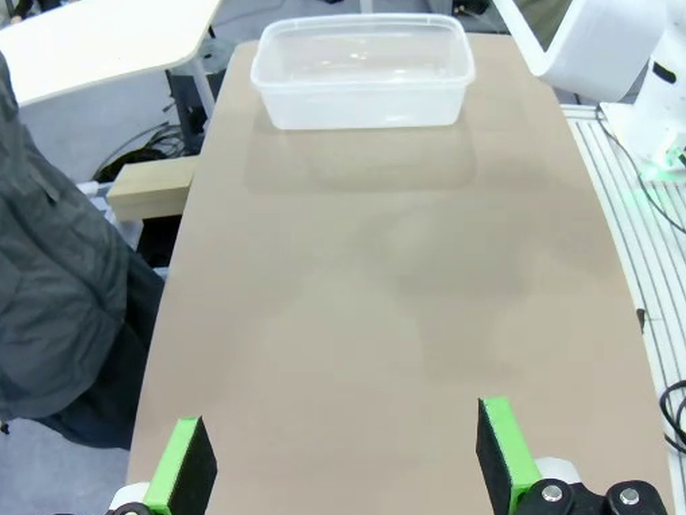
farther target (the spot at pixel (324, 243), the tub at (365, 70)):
The tub at (365, 70)
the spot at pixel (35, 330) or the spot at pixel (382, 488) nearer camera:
The spot at pixel (382, 488)
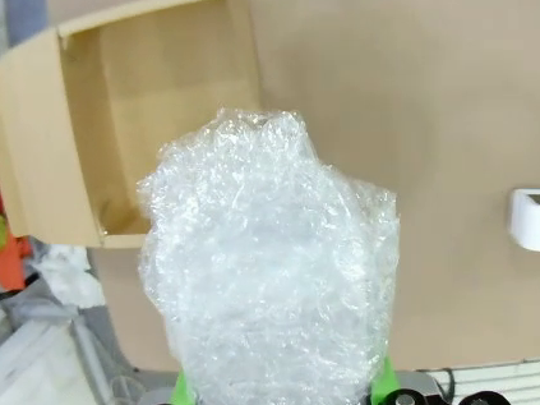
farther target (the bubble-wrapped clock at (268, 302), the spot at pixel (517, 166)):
The spot at pixel (517, 166)
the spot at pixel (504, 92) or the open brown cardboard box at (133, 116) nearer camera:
The spot at pixel (504, 92)
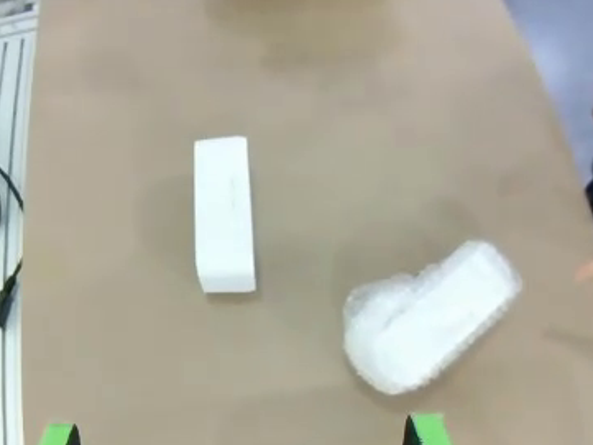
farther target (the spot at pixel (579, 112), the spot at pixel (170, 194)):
The spot at pixel (579, 112)
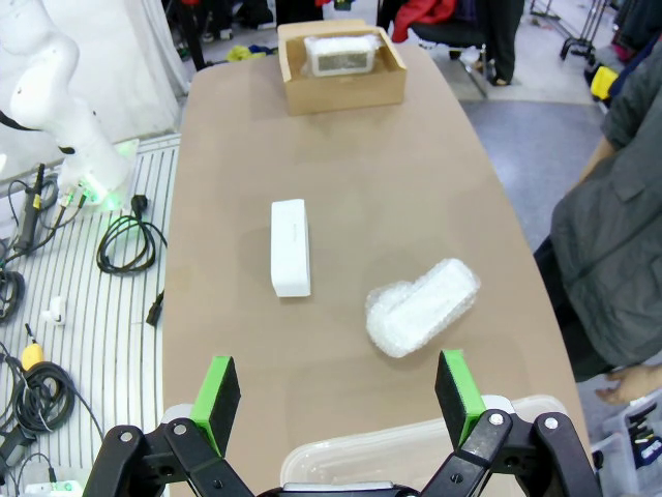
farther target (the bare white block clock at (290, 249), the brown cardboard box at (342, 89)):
The brown cardboard box
